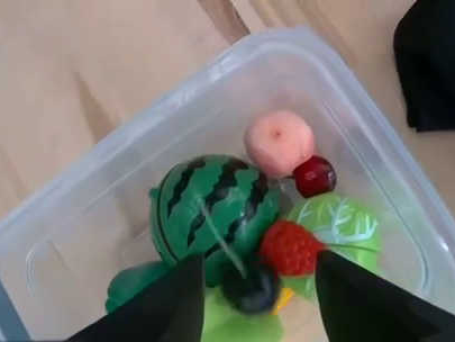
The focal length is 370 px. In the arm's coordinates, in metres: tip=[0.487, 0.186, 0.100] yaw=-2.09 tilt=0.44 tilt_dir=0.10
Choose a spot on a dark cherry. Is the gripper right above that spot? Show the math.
Dark cherry: at (252, 288)
Spot straight below the gripper: (282, 248)
Offset right in the picture ≈ -0.010 m
Offset up in the picture ≈ -0.015 m
Picture right, in the arm's axes = (cos(yaw), sin(yaw)) = (cos(-2.09), sin(-2.09)) = (-0.496, -0.868)
Picture up, in the arm's axes = (-sin(yaw), cos(yaw)) = (0.868, -0.496)
Move = offset right · picture right + offset up · picture up = -0.010 · (-0.496, -0.868) + (-0.015) · (0.868, -0.496) = (-0.008, 0.016) m
New position = tip + move = (0.487, 0.186) + (-0.008, 0.016) = (0.479, 0.202) m
Distance to move = √((-0.008)² + 0.016²) = 0.018 m
Lined up (within 0.02 m)? 0.018 < 0.02, so yes
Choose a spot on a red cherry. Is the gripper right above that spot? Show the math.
Red cherry: at (315, 174)
Spot straight below the gripper: (282, 248)
Offset right in the picture ≈ 0.012 m
Offset up in the picture ≈ 0.032 m
Picture right, in the arm's axes = (cos(yaw), sin(yaw)) = (cos(-2.09), sin(-2.09)) = (-0.496, -0.868)
Picture up, in the arm's axes = (-sin(yaw), cos(yaw)) = (0.868, -0.496)
Move = offset right · picture right + offset up · picture up = 0.012 · (-0.496, -0.868) + 0.032 · (0.868, -0.496) = (0.022, -0.026) m
New position = tip + move = (0.487, 0.186) + (0.022, -0.026) = (0.509, 0.160) m
Distance to move = √(0.022² + (-0.026)²) = 0.034 m
Lined up (within 0.02 m)? 0.034 ≥ 0.02, so no
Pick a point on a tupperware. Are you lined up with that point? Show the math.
Tupperware: at (45, 263)
Spot straight below the gripper: (282, 248)
Offset right in the picture ≈ -0.152 m
Offset up in the picture ≈ -0.020 m
Picture right, in the arm's axes = (cos(yaw), sin(yaw)) = (cos(-2.09), sin(-2.09)) = (-0.496, -0.868)
Picture up, in the arm's axes = (-sin(yaw), cos(yaw)) = (0.868, -0.496)
Move = offset right · picture right + offset up · picture up = -0.152 · (-0.496, -0.868) + (-0.020) · (0.868, -0.496) = (0.058, 0.142) m
New position = tip + move = (0.487, 0.186) + (0.058, 0.142) = (0.545, 0.328) m
Distance to move = √(0.058² + 0.142²) = 0.153 m
Lined up (within 0.02 m)? 0.153 ≥ 0.02, so no
